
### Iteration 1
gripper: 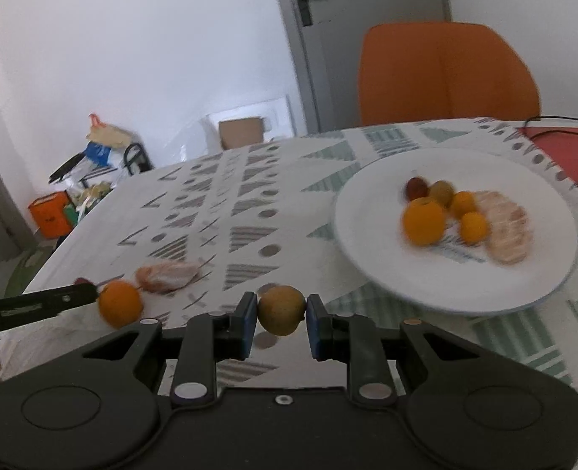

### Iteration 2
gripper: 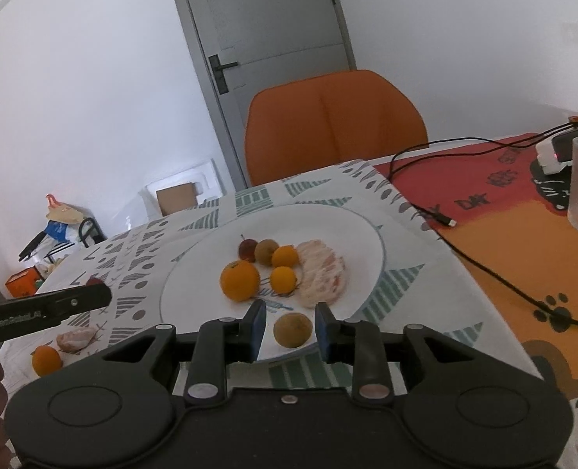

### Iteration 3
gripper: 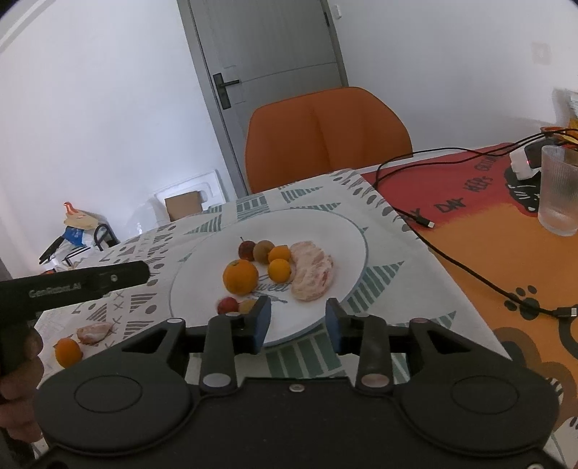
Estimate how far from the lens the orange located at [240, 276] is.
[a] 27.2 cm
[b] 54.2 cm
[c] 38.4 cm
[a] 27.2 cm
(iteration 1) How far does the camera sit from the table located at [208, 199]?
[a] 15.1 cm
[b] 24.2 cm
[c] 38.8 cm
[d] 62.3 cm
[c] 38.8 cm
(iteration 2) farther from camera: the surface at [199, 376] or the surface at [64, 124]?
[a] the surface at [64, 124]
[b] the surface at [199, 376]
[a] the surface at [64, 124]
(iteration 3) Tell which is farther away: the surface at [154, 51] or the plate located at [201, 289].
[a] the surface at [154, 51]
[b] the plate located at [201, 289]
[a] the surface at [154, 51]
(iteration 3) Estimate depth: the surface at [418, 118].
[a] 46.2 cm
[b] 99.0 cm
[b] 99.0 cm
